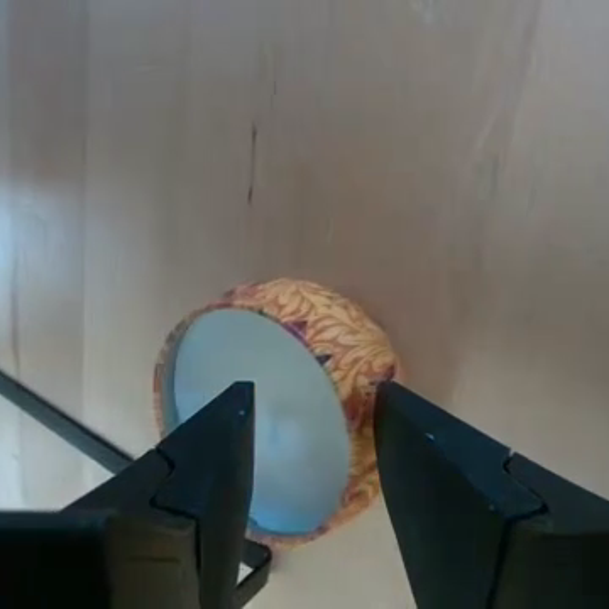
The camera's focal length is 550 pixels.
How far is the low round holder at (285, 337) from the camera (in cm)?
12.1
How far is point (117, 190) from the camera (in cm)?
18.5
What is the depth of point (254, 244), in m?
0.155
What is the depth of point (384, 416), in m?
0.097
